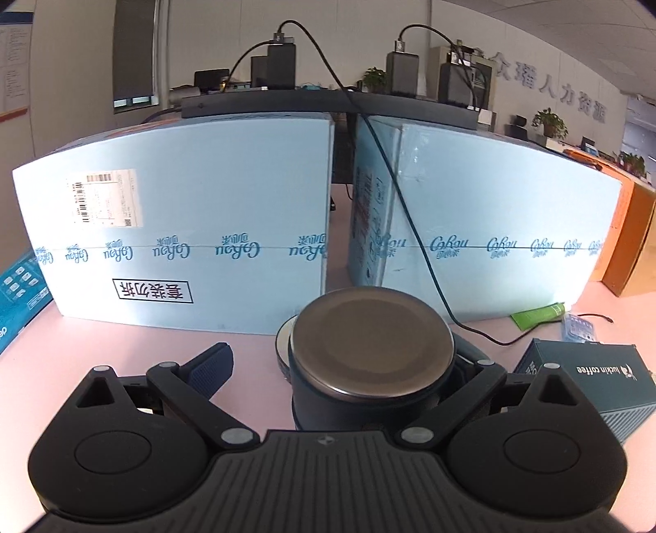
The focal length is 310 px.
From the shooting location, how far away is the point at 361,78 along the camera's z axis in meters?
3.147

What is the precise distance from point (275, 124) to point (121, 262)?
0.267 metres

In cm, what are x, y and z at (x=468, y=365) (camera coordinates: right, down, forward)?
(5.1, 3.2, 9.9)

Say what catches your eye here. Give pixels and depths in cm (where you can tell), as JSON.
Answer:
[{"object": "dark round container", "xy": [371, 356]}, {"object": "dark teal coffee box", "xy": [594, 381]}, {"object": "blue box", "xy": [16, 295]}, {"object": "black cable", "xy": [410, 213]}, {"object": "green tube", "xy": [537, 313], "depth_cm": 43.1}, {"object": "pink table", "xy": [102, 348], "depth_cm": 35.0}]

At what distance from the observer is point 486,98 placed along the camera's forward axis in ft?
9.724

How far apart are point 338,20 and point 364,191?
3.766 m

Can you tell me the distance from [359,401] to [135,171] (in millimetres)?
322

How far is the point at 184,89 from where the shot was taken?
2854mm

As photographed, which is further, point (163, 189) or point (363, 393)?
point (163, 189)

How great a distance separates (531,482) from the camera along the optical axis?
0.040 meters

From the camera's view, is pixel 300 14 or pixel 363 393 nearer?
pixel 363 393

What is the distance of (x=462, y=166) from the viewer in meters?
0.290

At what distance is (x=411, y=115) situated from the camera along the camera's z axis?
13.57 inches

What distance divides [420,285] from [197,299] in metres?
0.286

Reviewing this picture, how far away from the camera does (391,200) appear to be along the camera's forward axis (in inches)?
12.13

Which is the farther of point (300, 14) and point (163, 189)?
point (300, 14)

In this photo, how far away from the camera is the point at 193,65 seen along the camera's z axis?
287.2 cm

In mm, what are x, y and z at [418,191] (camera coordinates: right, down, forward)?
(96, -88, 303)
